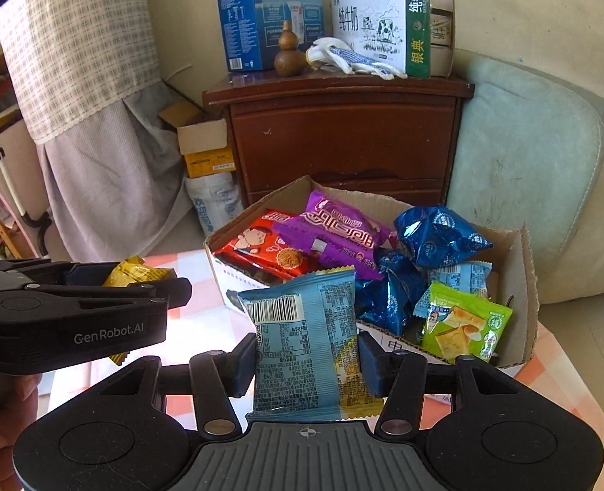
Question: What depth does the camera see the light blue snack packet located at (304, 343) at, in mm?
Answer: 127 mm

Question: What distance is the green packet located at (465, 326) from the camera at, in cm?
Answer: 20.2 cm

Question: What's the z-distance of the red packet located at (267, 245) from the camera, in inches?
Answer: 10.3 in

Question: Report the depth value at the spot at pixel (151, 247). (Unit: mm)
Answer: 691 mm

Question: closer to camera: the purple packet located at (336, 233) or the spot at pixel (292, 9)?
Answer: The purple packet located at (336, 233)

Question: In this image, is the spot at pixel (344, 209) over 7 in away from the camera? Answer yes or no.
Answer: Yes

